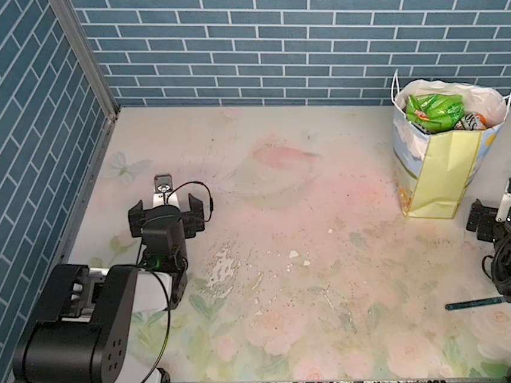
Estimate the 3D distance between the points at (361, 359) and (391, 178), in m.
0.427
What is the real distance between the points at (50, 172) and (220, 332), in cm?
53.0
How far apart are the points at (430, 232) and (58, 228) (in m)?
0.864
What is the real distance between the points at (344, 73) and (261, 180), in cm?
37.3
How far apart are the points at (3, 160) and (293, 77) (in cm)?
69.2
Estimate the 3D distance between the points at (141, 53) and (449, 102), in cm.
78.1
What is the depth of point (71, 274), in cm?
50.3
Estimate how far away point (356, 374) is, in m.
0.804
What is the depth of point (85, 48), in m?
1.109
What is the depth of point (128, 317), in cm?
50.4
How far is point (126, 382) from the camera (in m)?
0.562
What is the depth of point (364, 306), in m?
0.888
